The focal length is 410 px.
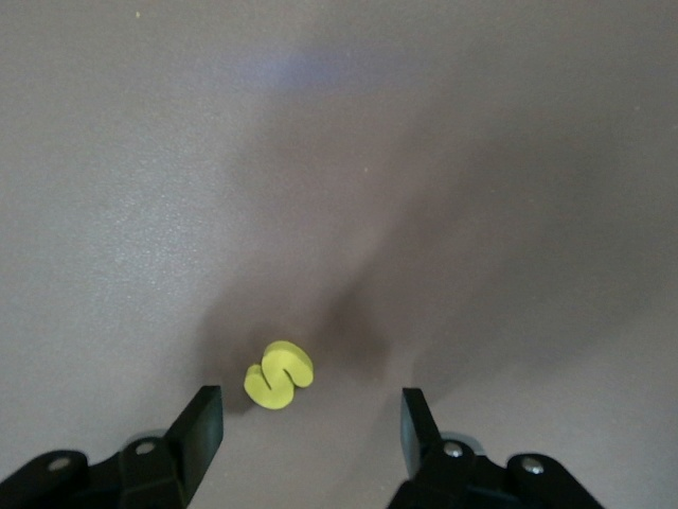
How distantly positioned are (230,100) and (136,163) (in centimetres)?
4.0

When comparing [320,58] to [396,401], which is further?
[396,401]

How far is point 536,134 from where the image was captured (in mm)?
144

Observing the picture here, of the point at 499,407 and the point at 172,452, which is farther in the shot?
the point at 499,407

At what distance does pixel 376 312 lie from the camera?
0.156 metres

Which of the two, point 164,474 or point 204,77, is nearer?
point 164,474

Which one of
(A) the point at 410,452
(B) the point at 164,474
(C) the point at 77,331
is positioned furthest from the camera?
(C) the point at 77,331

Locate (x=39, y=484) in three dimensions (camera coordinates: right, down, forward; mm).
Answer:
(-72, 54, 97)

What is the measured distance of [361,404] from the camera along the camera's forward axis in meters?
0.163

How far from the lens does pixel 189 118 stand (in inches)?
5.49

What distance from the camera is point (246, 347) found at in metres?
0.157

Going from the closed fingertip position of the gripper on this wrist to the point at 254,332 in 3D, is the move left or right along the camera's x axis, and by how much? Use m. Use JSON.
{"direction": "left", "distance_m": 0.022}

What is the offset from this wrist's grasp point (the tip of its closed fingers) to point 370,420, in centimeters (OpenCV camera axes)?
(2.2, 0.6, 0.1)

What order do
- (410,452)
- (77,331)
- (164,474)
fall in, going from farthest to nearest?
(77,331) > (410,452) > (164,474)

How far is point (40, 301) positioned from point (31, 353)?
0.022 meters

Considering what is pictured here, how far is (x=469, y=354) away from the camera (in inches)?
6.32

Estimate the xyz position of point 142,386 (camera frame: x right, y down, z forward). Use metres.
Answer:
(-0.077, 0.051, 0.158)

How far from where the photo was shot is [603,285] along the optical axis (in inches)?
6.16

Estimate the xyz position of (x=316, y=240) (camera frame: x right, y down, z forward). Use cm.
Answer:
(-0.9, -0.6, 14.9)

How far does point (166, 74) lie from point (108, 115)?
24mm

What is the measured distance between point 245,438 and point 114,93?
0.447ft

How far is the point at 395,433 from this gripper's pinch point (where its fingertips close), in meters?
0.035

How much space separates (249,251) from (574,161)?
12.2cm

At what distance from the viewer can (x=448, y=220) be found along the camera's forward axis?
14.9cm

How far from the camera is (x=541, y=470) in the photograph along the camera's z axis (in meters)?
0.099

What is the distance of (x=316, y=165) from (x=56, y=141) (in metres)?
0.089

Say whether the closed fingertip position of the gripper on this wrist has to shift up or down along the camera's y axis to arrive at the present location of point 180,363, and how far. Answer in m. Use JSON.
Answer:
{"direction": "up", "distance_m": 0.019}
